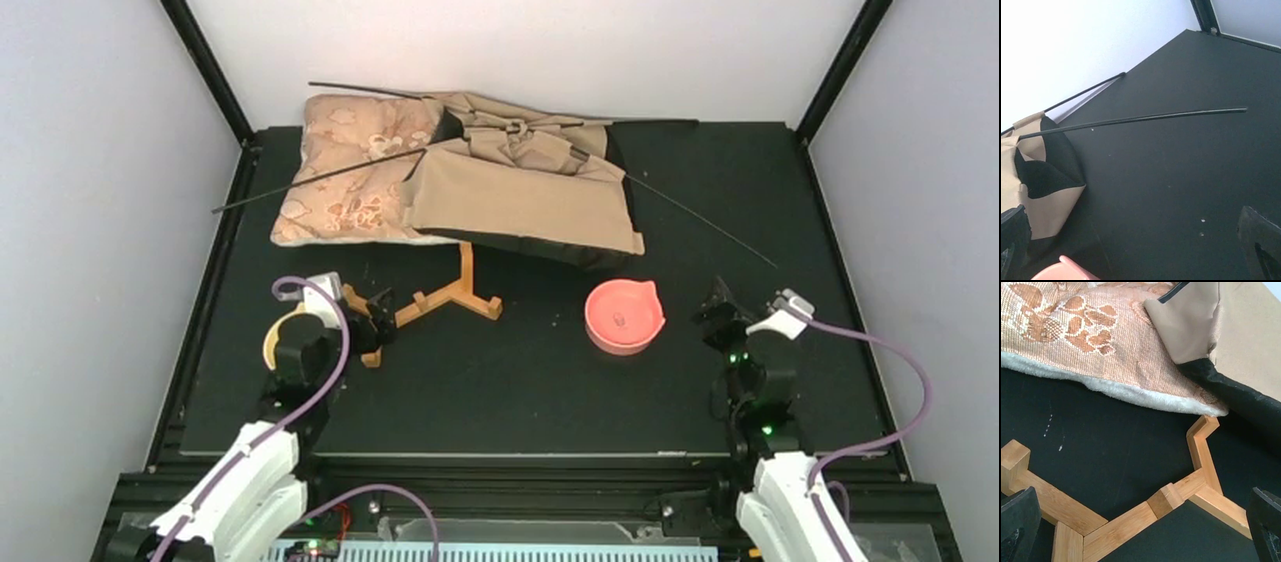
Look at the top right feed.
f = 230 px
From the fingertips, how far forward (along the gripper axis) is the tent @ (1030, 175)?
17.6 centimetres or so.
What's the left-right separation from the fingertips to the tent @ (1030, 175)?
That's 13.3 centimetres left.
